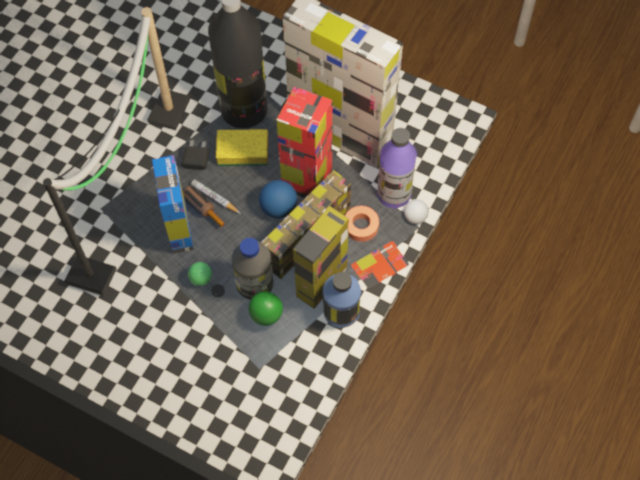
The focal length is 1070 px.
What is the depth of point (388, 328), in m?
2.46
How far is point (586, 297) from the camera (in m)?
2.49
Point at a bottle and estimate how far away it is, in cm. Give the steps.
Location: (341, 300)
Opposite edges: (323, 300), (359, 300)
Size in the image = 359 - 323 = 36 px
Actual size ≈ 5.7 cm
Depth = focal length · actual size / size in the image = 1070 · 5.7 / 36 = 169.4 cm
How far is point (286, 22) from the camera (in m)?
1.71
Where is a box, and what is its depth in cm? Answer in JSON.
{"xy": [320, 255], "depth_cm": 165.2}
